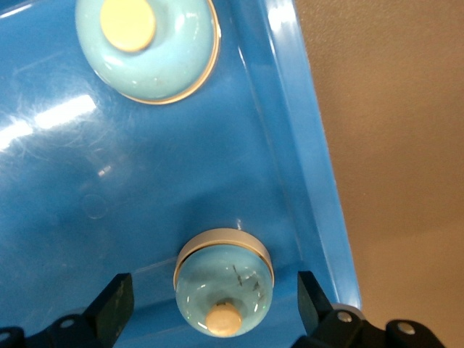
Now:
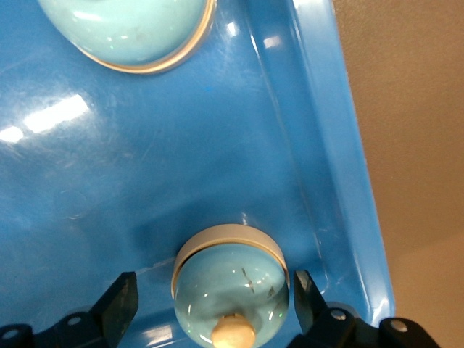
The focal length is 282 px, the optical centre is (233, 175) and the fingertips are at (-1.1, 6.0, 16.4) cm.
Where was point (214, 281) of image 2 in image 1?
[209, 275]
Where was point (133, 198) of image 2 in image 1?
[144, 203]
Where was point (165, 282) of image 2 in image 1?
[168, 275]
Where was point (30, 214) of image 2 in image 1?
[58, 213]
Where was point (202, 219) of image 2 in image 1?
[202, 223]
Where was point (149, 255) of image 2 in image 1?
[155, 253]
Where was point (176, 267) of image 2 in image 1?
[178, 263]
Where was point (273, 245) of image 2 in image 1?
[261, 247]
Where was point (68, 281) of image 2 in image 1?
[86, 272]
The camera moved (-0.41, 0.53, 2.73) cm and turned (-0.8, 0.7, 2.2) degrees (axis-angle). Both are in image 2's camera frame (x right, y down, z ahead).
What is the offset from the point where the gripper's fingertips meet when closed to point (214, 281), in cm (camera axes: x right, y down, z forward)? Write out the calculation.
Same point in image 1: (209, 275)
Lens distortion: small
Without the rotation = (209, 275) rotated by (0.8, -0.7, -2.2) degrees = (209, 272)
Shift in y = 272 - 281 = -9 px, too small to triangulate
Estimated depth ≈ 12.5 cm
Right of the camera = (x - centre x) · depth / focal length = (214 - 233) · 12.5 / 282 = -0.8 cm
Down from the camera = (y - centre y) · depth / focal length = (281 - 175) · 12.5 / 282 = 4.7 cm
From the fingertips = (right, down, depth) - fingertips = (-0.8, 4.7, 12.5) - (-1.1, 6.0, 16.4) = (0.3, -1.3, -3.9) cm
Between the fingers? maybe
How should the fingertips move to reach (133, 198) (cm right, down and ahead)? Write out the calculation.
Same point in image 1: (144, 203)
Lens distortion: small
Without the rotation = (144, 203) rotated by (0.8, -0.7, -2.2) degrees = (141, 203)
Shift in x = 141 - 133 = 8 px, too small to triangulate
Estimated depth ≈ 14.4 cm
Right of the camera = (x - centre x) · depth / focal length = (133 - 233) · 14.4 / 282 = -5.1 cm
Down from the camera = (y - centre y) · depth / focal length = (198 - 175) · 14.4 / 282 = 1.2 cm
From the fingertips = (right, down, depth) - fingertips = (-5.1, 1.2, 14.4) - (-1.1, 6.0, 16.4) = (-4.0, -4.8, -2.0) cm
Between the fingers? no
